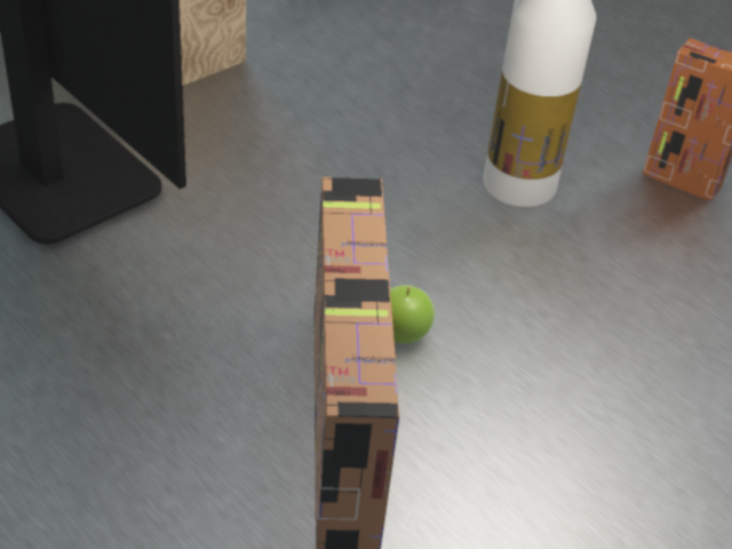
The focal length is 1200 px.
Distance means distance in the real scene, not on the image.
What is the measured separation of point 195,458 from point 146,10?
40.7 cm

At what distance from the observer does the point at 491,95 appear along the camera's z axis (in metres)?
1.574

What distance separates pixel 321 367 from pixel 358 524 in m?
0.135

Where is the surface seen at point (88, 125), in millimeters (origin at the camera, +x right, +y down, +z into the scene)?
(-337, -181, 1450)

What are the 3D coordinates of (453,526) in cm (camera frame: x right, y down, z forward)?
(7.8, 22.4, 107.3)

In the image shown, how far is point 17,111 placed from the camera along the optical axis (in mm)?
1325

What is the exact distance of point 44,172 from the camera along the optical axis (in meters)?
1.345

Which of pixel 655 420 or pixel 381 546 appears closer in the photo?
pixel 381 546

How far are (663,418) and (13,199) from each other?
0.739 m

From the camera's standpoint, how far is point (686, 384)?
1221 mm

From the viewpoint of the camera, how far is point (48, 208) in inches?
52.45

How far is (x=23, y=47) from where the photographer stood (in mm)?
1237

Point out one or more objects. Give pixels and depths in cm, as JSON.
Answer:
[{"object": "monitor", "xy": [109, 79], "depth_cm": 117.6}, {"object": "box", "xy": [701, 118], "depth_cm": 138.5}]

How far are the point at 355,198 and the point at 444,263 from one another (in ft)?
0.805

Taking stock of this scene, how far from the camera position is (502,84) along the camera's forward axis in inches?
52.58

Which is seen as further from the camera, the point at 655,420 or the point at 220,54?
the point at 220,54

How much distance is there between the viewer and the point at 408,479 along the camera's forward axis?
110.7 cm

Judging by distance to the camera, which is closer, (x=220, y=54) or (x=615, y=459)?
(x=615, y=459)
